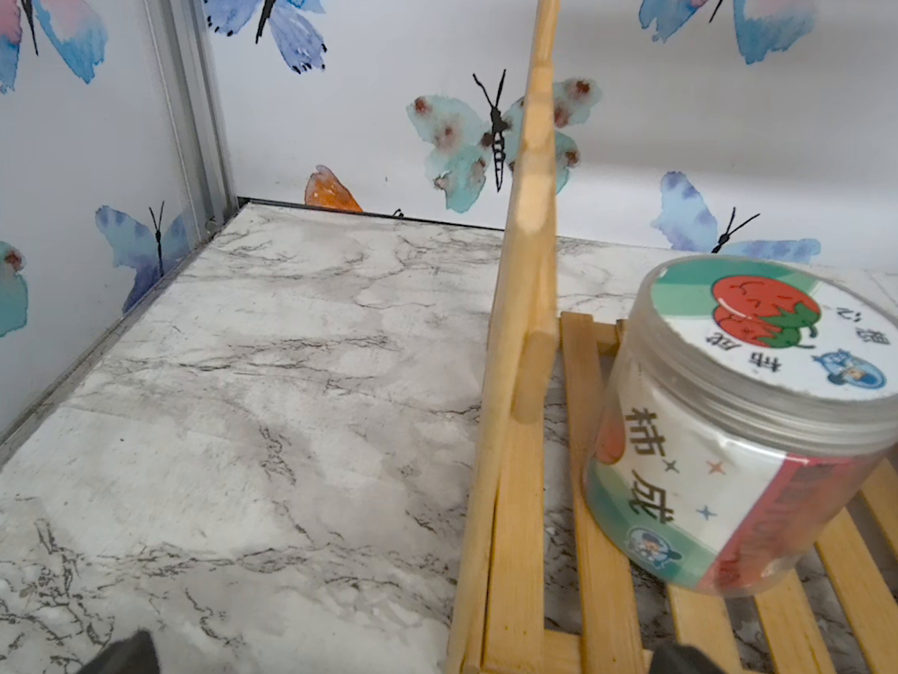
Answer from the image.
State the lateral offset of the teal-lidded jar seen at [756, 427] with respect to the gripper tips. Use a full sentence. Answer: The side offset from the fingertips to the teal-lidded jar seen at [756, 427] works out to 9.9 centimeters right.
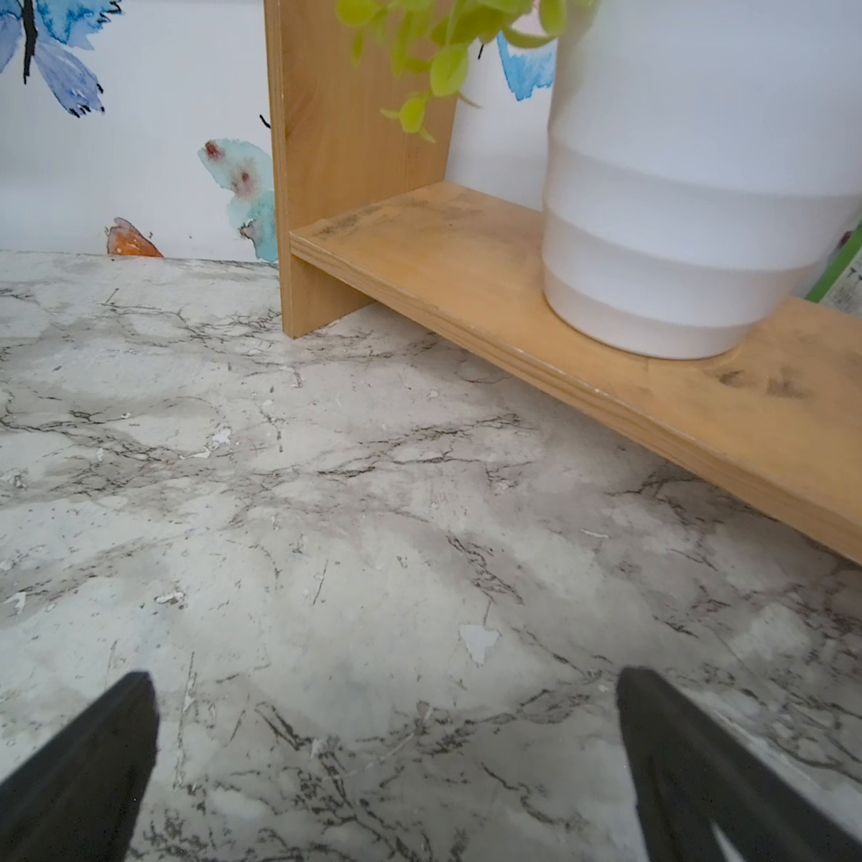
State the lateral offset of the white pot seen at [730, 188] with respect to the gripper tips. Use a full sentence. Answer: The side offset from the fingertips to the white pot seen at [730, 188] works out to 11.5 centimeters right.
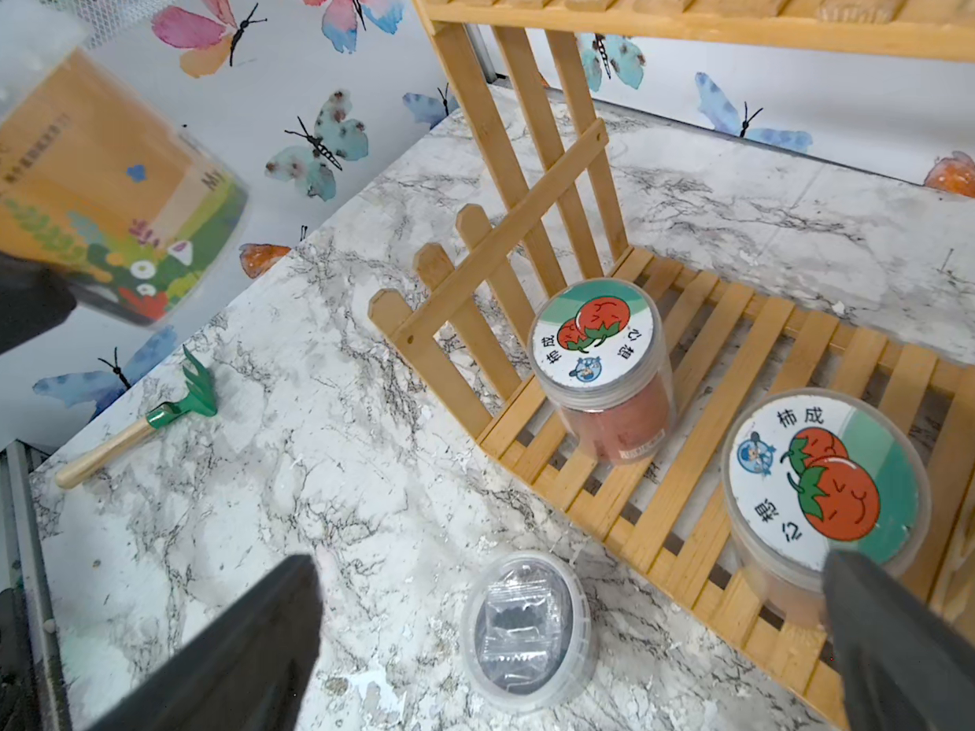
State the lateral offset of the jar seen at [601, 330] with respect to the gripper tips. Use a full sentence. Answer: The side offset from the fingertips to the jar seen at [601, 330] works out to 2.3 centimeters right.
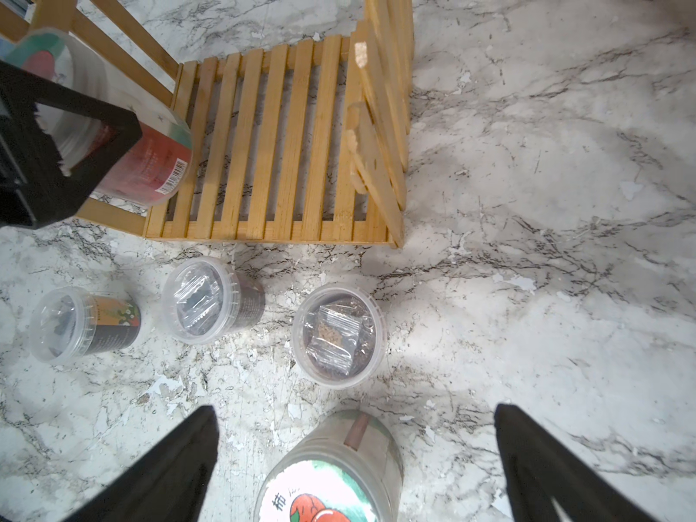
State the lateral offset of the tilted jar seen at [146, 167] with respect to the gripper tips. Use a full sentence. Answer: The side offset from the fingertips to the tilted jar seen at [146, 167] works out to 15.5 centimeters left.
